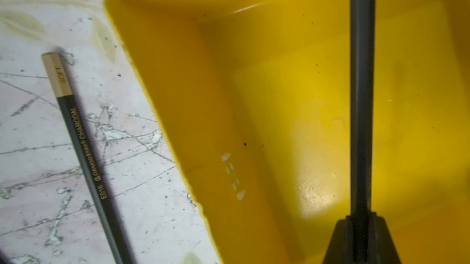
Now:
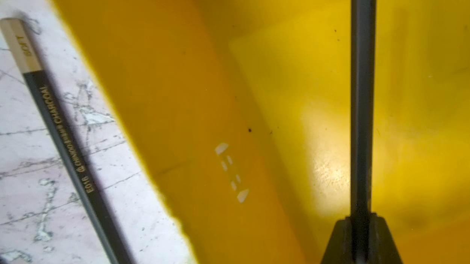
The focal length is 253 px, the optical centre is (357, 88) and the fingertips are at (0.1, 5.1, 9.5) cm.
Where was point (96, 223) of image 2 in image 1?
[105, 226]
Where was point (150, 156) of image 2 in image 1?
[182, 156]
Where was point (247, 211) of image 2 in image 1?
[244, 209]
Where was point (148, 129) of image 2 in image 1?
[181, 139]
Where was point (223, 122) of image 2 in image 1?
[226, 136]
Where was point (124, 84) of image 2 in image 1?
[167, 107]
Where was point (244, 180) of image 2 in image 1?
[242, 183]
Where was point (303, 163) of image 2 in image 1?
[289, 171]
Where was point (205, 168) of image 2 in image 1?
[216, 171]
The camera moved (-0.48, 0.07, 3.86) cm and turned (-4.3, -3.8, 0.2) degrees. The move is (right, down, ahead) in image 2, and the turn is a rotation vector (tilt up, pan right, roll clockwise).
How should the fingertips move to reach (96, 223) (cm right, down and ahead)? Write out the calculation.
In image 1: (105, 226)
Lens distortion: small
Corrected for the turn = (105, 226) rotated by (4.3, 3.8, -0.2) degrees = (145, 196)
Disparity in x = 145 - 96 = 49 px
Pixels from centre = 145 - 357 = -212 px
Depth = (focal length · move right - pixels from centre · move ahead) / disparity = (253 · (-0.48) - (-212) · 3.86) / 49 = (-121.44 - (-818.32)) / 49 = 696.88 / 49 = 14.2 cm
Right of the camera ≈ -14.7 cm
Down from the camera ≈ 7.1 cm
Offset = (right, down, depth) - fingertips = (-14.7, 7.1, 14.2) - (0.1, 5.1, 9.5) = (-14.8, 2.0, 4.7) cm
If I closed now, would that point be between the fingertips? no
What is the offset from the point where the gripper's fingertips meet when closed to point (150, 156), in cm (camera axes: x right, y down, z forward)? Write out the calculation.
In image 1: (182, 156)
Lens distortion: small
Corrected for the turn = (182, 156) rotated by (4.3, 3.8, -0.2) degrees = (209, 134)
Disparity in x = 209 - 150 = 59 px
Pixels from centre = 209 - 357 = -148 px
Depth = (focal length · move right - pixels from centre · move ahead) / disparity = (253 · (-0.48) - (-148) · 3.86) / 59 = (-121.44 - (-571.28)) / 59 = 449.84 / 59 = 7.6 cm
Right of the camera ≈ -6.3 cm
Down from the camera ≈ 1.9 cm
Offset = (right, down, depth) - fingertips = (-6.3, 1.9, 7.6) - (0.1, 5.1, 9.5) = (-6.4, -3.2, -1.9) cm
If I closed now, would that point be between the fingertips? no
